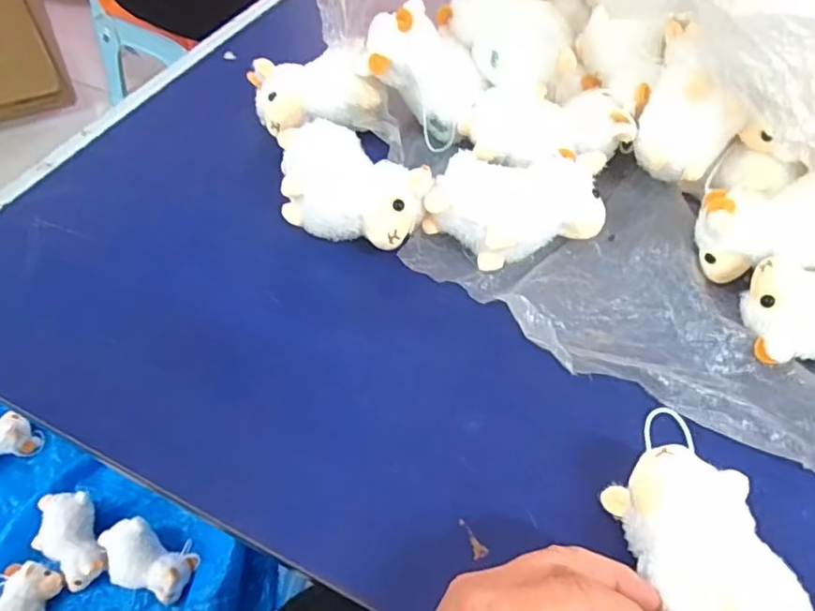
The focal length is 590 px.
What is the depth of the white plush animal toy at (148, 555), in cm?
77.0
